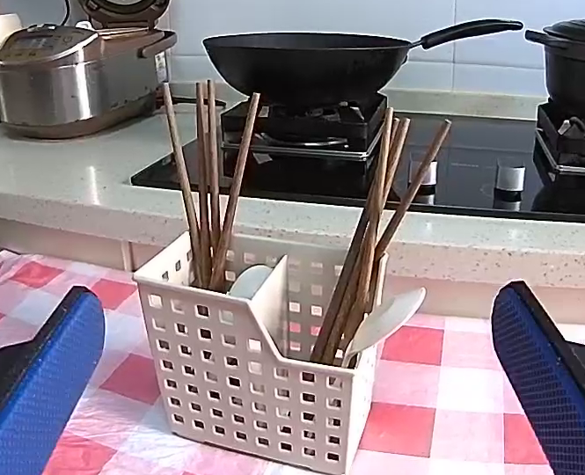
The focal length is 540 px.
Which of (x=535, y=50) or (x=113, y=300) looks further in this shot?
(x=535, y=50)

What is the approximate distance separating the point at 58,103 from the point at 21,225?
25.2 cm

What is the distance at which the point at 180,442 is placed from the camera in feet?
1.30

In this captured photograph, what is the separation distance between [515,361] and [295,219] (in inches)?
17.58

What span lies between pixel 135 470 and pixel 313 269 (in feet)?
0.66

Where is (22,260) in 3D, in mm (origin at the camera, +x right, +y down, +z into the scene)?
(-354, 41, 656)

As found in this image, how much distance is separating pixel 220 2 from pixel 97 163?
1.673 feet

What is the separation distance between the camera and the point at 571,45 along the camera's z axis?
1.961ft

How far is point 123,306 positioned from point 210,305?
0.28 meters

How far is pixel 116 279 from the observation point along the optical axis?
627 mm

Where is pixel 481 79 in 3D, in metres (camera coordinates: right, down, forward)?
(0.367, -0.297, 0.974)

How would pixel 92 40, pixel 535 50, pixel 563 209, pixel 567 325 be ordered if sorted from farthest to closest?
pixel 535 50 → pixel 92 40 → pixel 563 209 → pixel 567 325

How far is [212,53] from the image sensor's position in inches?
28.62

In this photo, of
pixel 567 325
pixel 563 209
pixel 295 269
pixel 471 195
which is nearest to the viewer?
pixel 295 269

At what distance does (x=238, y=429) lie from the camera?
0.37m

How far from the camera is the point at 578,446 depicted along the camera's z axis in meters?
0.08

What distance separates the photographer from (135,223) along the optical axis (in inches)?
22.90

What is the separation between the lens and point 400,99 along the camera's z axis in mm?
1004

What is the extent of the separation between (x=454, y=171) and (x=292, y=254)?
1.178ft

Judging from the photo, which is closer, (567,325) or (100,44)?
(567,325)

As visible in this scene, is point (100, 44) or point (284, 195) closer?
point (284, 195)

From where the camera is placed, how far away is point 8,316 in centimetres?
54.1

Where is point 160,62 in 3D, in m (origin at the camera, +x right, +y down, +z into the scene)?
(-0.252, -0.326, 0.968)
